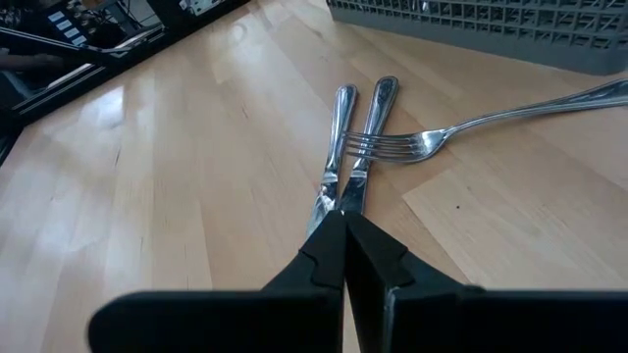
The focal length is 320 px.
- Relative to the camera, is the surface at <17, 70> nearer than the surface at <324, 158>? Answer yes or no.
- No
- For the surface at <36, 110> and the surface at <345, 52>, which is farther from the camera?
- The surface at <36, 110> is deeper.
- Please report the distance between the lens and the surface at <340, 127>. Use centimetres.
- Around 27.1cm.
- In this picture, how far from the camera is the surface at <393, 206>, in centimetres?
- The camera is 20.7cm from the surface at <393, 206>.
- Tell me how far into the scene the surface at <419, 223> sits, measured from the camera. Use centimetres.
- Roughly 19.4cm from the viewpoint.
